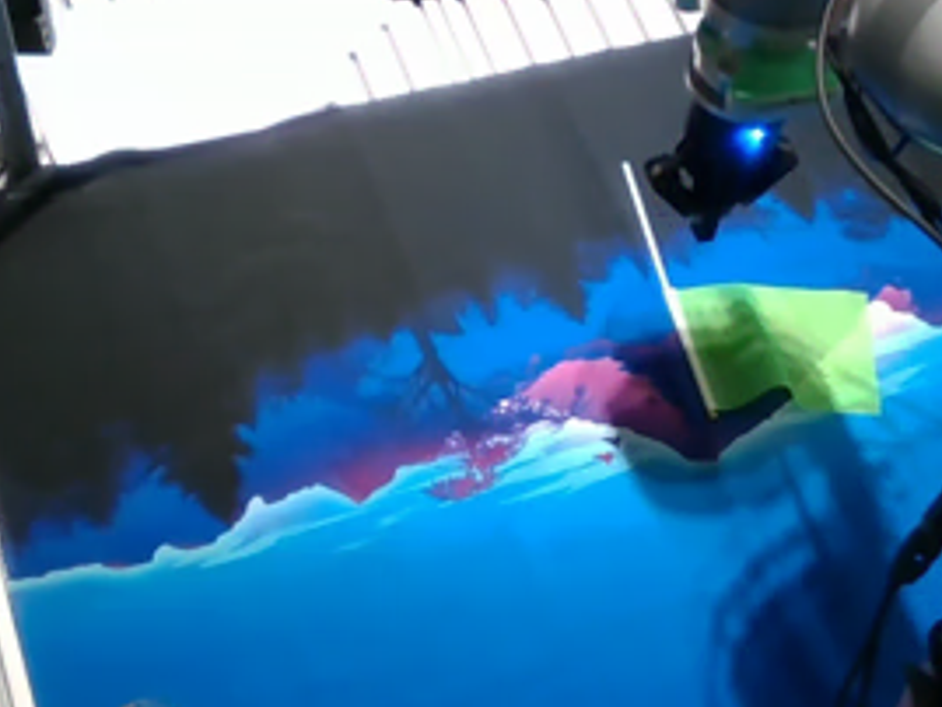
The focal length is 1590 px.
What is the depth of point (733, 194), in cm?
129.2
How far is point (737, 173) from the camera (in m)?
1.278
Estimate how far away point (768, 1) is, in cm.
108.0
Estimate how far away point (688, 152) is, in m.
1.249
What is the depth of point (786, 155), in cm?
128.6
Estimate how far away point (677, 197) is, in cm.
128.4
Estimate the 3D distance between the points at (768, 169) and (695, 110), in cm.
10.8
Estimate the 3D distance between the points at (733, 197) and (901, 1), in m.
0.415
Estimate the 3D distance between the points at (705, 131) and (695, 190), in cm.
9.9
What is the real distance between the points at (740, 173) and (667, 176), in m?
0.061
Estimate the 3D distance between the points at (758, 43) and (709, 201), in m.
0.201
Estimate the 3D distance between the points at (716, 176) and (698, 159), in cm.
2.2
